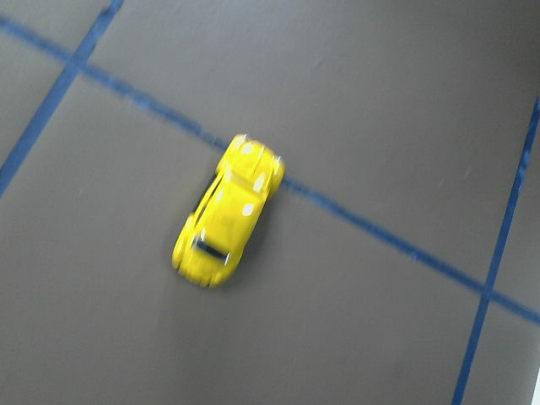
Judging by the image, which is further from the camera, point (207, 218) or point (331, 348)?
point (331, 348)

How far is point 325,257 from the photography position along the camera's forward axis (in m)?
0.332

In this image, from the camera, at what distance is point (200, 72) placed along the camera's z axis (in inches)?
12.22

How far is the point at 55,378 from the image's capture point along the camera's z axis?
10.55 inches

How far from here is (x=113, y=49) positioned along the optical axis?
294 mm

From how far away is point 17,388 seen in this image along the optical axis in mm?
261

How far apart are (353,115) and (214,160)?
129mm

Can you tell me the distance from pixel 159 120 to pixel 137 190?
2.23 inches

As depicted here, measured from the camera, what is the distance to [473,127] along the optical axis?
38.3 cm

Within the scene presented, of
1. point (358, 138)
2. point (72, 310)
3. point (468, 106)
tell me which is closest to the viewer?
point (72, 310)

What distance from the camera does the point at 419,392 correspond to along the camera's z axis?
1.129 feet

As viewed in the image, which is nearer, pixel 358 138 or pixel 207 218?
pixel 207 218

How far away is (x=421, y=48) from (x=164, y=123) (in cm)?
25.4

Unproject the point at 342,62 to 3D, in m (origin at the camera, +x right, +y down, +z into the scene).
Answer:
(0.065, -0.127, 0.350)

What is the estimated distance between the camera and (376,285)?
34.2 centimetres

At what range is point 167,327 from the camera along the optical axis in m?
0.292

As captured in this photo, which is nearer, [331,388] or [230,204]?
[230,204]

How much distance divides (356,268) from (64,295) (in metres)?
0.228

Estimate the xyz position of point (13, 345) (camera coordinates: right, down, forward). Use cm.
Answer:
(-17.3, 9.5, 26.3)

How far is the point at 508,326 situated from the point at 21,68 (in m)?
0.474

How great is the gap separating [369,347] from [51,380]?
0.803 feet

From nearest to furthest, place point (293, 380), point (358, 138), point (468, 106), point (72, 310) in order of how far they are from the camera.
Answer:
point (72, 310), point (293, 380), point (358, 138), point (468, 106)

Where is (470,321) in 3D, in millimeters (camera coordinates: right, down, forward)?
(187, 109, 367)
